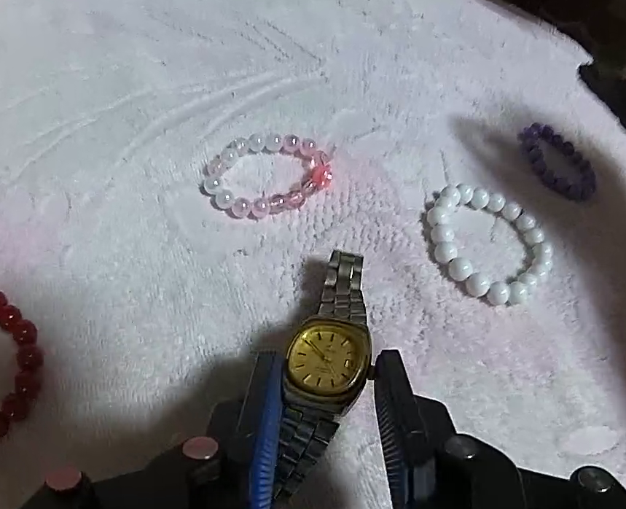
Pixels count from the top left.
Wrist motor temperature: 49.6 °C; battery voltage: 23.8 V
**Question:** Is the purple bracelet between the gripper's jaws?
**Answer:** No, it isn't

**Question:** Would you say the gold-faced watch located at [327, 359] lies more than 70 mm from where the camera is?
**Answer:** yes

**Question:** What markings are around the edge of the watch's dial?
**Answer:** Short hour lines

**Question:** Find the depth of the pink-white towel located at [104, 98]. I need it in millimeters. Number only.
**Answer:** 214

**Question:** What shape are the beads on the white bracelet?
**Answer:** Round

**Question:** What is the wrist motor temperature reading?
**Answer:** 49.6 °C

